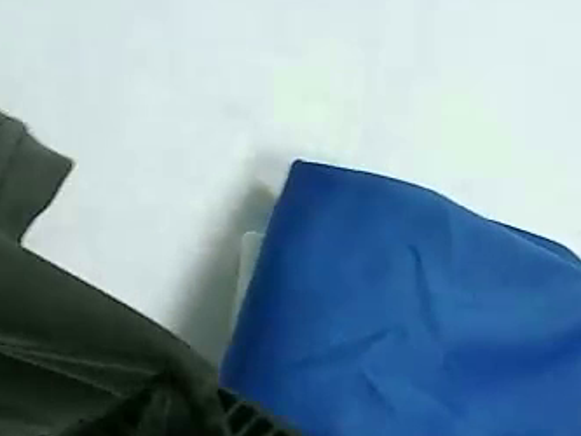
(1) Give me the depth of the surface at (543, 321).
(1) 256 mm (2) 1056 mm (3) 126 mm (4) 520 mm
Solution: 1
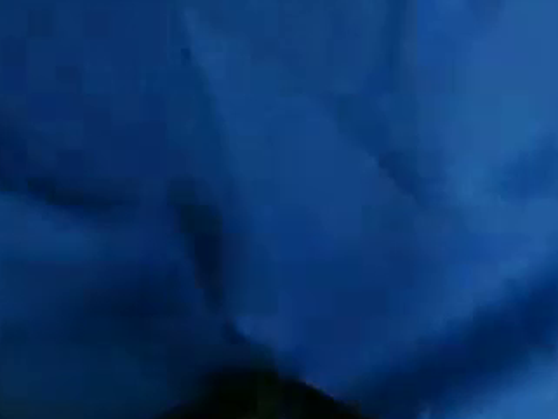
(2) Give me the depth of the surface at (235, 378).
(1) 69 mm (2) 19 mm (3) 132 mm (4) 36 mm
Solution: 3
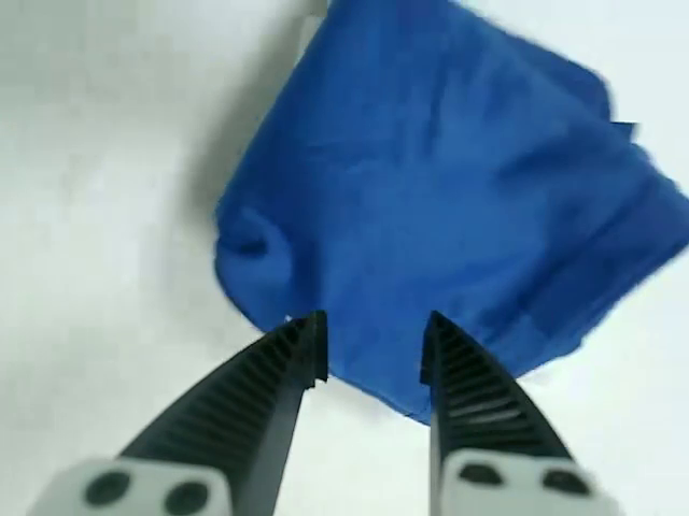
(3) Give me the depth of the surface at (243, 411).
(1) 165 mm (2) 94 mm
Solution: 2
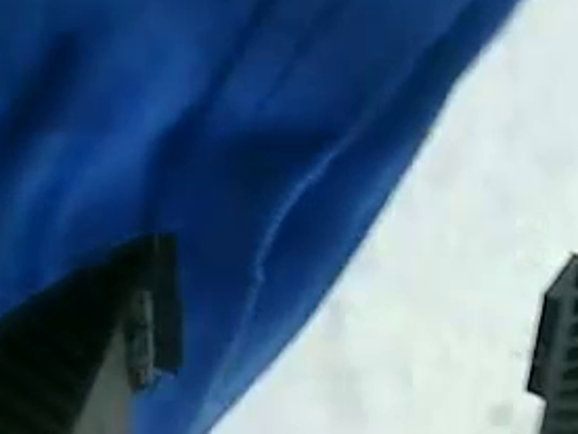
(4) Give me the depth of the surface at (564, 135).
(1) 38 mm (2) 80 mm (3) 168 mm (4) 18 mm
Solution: 3
